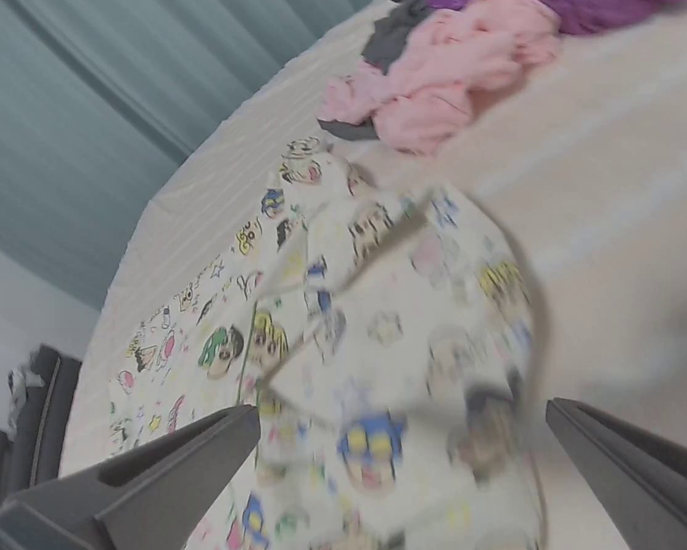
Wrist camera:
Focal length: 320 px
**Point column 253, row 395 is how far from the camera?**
approximately 0.247 m

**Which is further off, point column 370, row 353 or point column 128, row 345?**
point column 128, row 345

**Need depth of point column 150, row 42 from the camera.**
approximately 1.066 m

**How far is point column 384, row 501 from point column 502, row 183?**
approximately 0.209 m

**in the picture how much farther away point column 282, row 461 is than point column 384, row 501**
approximately 0.046 m

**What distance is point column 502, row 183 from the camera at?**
approximately 0.198 m

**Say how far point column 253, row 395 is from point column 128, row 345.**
approximately 0.493 m

